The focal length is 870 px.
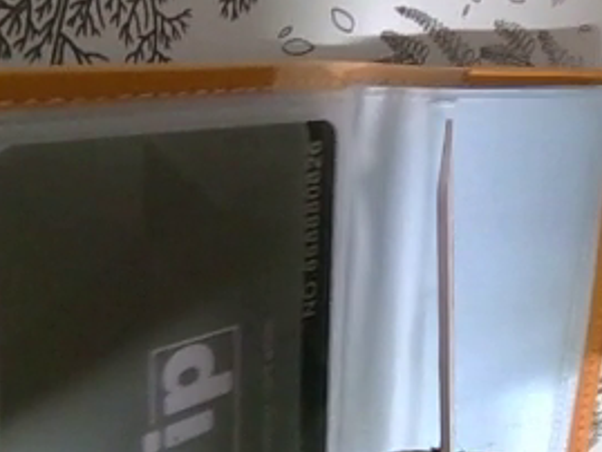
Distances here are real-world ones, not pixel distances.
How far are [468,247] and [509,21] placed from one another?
2.21 inches

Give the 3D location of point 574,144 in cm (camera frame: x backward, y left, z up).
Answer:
(-15.4, -5.0, 1.5)

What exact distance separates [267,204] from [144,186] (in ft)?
0.061

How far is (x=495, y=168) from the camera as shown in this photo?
13.9cm

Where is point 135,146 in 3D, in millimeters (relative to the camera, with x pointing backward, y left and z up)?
(-96, 17, 9)

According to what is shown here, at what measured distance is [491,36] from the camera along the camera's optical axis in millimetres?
168

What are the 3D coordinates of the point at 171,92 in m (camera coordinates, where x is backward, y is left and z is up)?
(-0.100, 0.014, 0.015)

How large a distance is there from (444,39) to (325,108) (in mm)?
53

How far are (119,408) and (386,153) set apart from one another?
0.049 metres

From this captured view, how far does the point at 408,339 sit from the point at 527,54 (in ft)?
0.242

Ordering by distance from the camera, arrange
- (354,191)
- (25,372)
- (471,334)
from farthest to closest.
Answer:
(471,334) > (354,191) > (25,372)

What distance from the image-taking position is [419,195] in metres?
0.130

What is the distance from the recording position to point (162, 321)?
10.5cm

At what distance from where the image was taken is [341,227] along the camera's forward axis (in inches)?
4.84

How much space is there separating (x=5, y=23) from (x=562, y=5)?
0.121 m

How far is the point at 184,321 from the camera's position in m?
0.107

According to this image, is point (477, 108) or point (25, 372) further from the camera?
point (477, 108)

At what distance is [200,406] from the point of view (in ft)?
0.368

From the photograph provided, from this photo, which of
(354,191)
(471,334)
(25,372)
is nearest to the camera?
(25,372)

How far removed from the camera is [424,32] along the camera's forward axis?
0.509 feet

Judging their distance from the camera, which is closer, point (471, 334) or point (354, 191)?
point (354, 191)

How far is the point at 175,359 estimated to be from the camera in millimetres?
108

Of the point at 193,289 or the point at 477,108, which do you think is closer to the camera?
the point at 193,289
